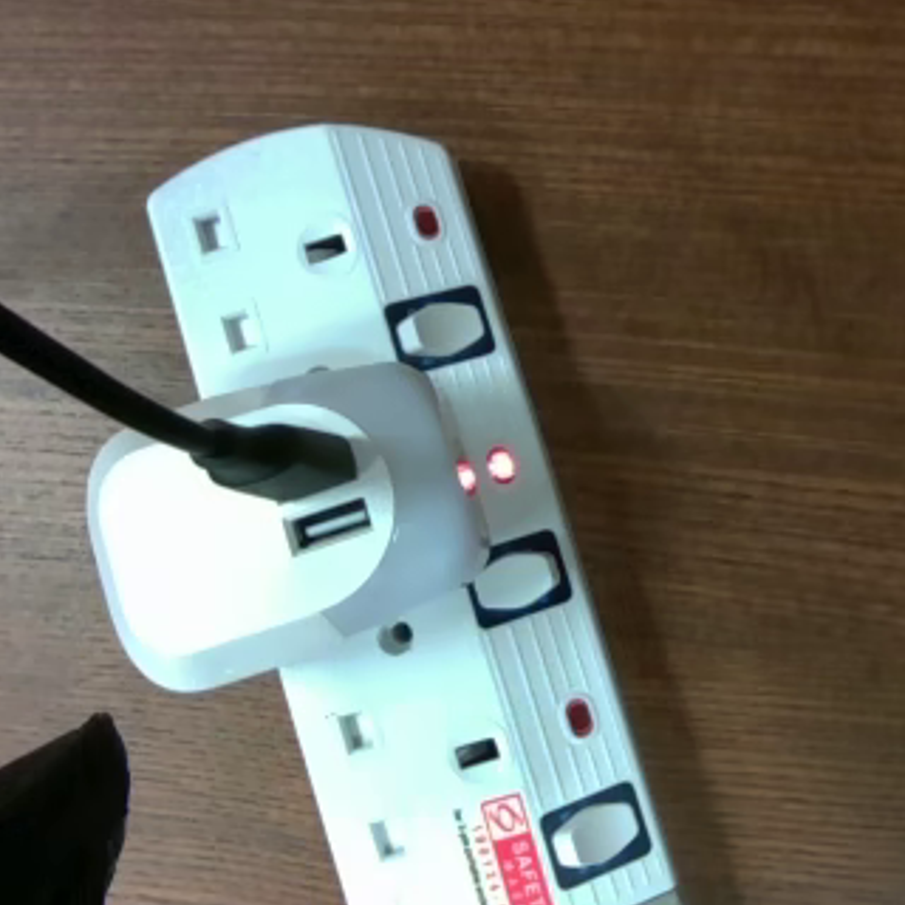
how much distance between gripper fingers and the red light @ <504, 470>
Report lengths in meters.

0.102 m.

